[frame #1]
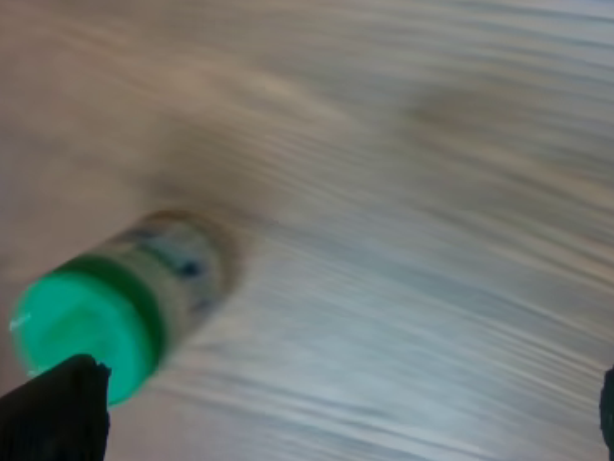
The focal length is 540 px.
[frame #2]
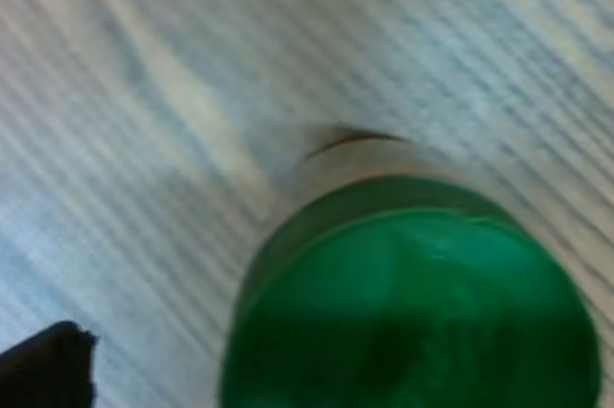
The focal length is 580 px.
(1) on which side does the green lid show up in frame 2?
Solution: right
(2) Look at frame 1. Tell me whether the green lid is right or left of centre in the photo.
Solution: left
